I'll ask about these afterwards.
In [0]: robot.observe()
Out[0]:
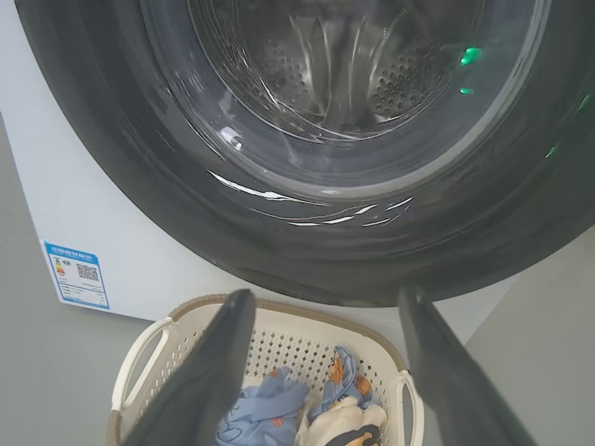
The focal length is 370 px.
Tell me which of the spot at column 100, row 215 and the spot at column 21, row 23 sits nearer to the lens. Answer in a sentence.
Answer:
The spot at column 21, row 23 is in front.
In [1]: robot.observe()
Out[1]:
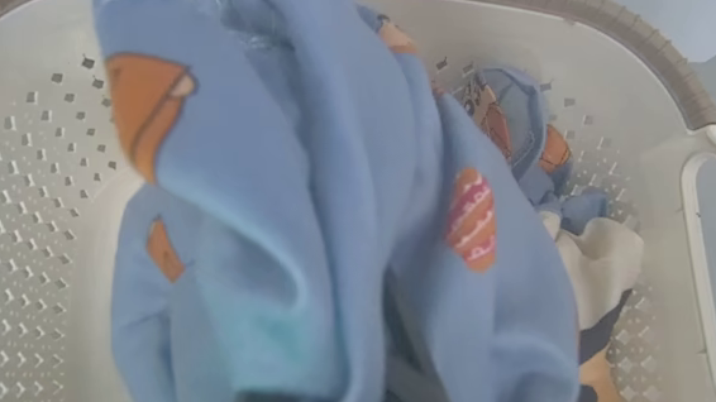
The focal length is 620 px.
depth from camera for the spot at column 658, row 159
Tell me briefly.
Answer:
Somewhere near 25.9 centimeters.
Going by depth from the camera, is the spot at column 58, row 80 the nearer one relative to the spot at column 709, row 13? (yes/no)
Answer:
Yes.
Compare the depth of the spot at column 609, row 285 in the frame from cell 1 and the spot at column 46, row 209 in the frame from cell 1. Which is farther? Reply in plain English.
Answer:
the spot at column 46, row 209 in the frame from cell 1
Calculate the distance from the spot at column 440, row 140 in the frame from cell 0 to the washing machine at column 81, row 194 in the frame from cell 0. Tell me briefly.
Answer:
Around 39.6 centimeters.
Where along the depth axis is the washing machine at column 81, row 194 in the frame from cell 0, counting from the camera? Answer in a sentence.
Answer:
It's about 44.4 centimeters away.
